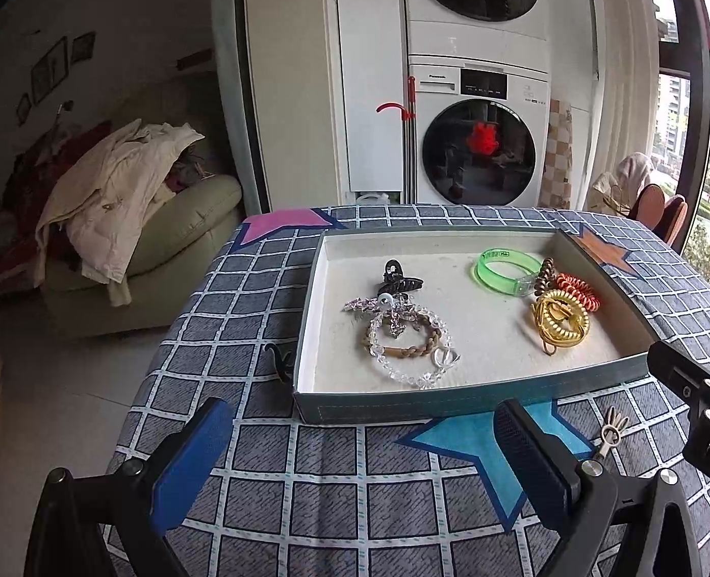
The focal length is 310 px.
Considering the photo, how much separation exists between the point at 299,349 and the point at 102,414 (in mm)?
1122

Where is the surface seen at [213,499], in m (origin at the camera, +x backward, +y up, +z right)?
(-0.148, -0.128, -0.089)

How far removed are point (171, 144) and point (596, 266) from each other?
1185 millimetres

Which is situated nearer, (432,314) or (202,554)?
(202,554)

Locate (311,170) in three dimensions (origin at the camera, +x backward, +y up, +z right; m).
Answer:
(-1.017, 0.403, -0.147)

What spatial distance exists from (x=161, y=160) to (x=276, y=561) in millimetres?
1108

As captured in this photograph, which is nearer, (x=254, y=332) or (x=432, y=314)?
(x=432, y=314)

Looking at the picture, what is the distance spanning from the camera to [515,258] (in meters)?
0.32

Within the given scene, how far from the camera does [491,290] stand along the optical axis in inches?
11.37

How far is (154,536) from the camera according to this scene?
0.04 metres

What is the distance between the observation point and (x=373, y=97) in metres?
1.11

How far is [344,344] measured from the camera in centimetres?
24.7

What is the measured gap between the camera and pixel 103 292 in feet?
2.72

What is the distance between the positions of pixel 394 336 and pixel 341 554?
0.17 metres

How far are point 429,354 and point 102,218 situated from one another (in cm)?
99.7

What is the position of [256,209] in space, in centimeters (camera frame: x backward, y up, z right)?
(-113.1, 30.1, -37.3)

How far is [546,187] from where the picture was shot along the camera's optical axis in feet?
4.06

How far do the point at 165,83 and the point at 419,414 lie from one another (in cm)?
172.8

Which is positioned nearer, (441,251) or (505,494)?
(505,494)

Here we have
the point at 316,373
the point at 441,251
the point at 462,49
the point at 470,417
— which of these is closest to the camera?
the point at 470,417

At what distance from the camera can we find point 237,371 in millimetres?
237

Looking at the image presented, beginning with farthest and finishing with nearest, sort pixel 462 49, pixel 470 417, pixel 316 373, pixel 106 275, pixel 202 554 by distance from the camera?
pixel 462 49, pixel 106 275, pixel 316 373, pixel 470 417, pixel 202 554

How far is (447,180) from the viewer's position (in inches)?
49.20
